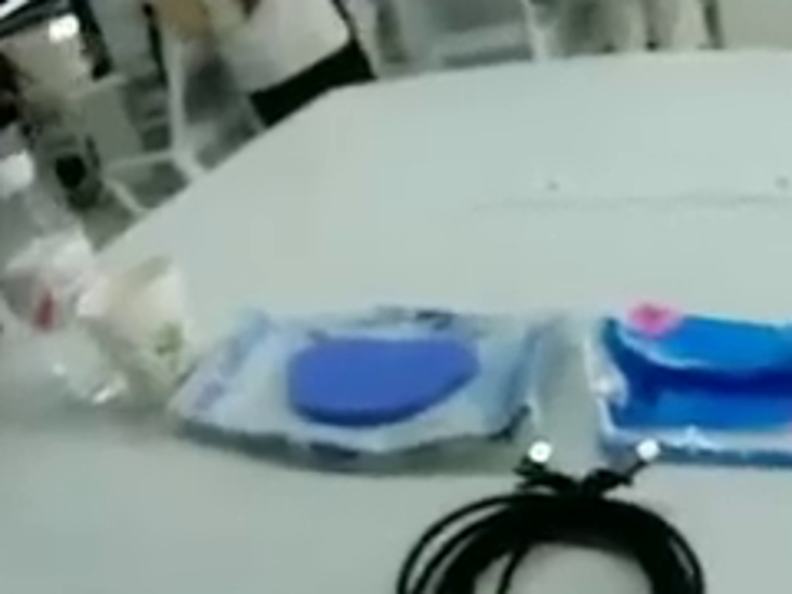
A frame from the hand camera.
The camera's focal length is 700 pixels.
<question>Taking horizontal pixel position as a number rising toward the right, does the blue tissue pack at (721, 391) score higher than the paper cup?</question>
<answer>Yes.</answer>
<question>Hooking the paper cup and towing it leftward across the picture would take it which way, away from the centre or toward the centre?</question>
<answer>Away from the centre.</answer>
